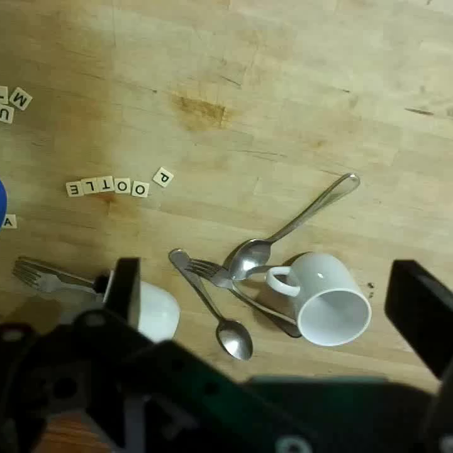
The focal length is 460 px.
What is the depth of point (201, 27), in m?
0.464
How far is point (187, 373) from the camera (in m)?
0.089
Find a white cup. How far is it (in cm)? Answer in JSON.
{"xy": [329, 302], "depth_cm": 54.6}
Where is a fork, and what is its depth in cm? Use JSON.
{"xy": [204, 268], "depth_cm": 59.5}
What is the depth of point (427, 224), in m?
0.567
